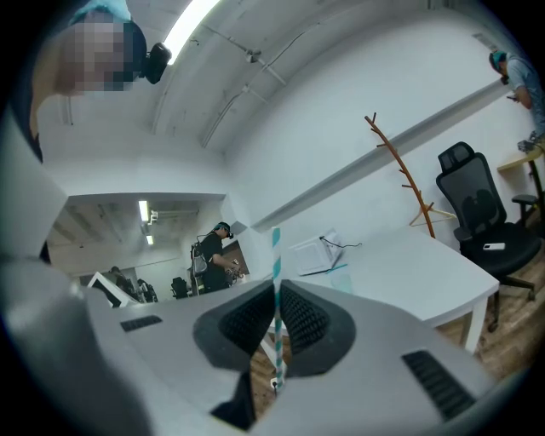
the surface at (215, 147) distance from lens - 2.18 metres
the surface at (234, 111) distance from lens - 1.66 metres
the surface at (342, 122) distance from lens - 1.05 metres
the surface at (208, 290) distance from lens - 1.20 metres
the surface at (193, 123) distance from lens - 1.69 metres
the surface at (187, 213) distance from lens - 3.43 metres
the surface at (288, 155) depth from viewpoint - 1.48 metres
